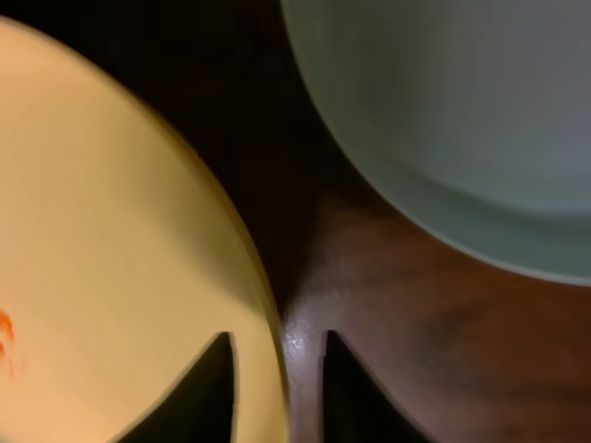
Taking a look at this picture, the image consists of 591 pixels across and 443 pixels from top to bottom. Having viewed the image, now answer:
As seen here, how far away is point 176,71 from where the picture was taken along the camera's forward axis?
131 millimetres

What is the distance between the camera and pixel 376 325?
150 mm

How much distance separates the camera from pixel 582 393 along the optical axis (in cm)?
14.9

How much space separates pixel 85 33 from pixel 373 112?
0.327 ft

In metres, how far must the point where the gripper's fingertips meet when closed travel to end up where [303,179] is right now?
0.066

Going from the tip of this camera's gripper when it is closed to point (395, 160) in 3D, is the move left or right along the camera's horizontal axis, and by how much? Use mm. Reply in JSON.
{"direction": "right", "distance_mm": 37}

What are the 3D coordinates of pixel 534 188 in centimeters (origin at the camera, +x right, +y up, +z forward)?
(7.5, 1.0, 12.9)

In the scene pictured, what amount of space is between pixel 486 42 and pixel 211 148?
0.300 feet

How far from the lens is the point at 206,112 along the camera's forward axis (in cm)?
13.4

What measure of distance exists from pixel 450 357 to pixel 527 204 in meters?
0.061

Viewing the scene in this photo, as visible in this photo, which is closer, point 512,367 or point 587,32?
point 587,32

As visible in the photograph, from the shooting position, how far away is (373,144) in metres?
0.125

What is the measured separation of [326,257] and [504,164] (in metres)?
0.064

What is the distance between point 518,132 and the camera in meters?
0.125

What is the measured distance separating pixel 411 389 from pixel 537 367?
4.5cm

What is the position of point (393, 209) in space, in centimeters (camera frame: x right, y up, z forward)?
(3.3, 0.4, 13.8)

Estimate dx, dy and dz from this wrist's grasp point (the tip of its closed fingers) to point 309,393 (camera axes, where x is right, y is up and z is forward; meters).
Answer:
(0.011, -0.033, 0.064)

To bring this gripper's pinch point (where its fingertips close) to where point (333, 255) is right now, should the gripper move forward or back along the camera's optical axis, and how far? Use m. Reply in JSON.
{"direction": "forward", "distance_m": 0.049}

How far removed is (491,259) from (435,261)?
2.2 cm

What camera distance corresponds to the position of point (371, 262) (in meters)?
0.144

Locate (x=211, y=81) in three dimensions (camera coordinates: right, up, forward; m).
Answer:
(-0.028, 0.047, 0.131)

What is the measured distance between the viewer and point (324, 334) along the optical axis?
152 millimetres

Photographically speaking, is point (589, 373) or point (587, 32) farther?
point (589, 373)

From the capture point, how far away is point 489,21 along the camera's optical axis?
0.119m
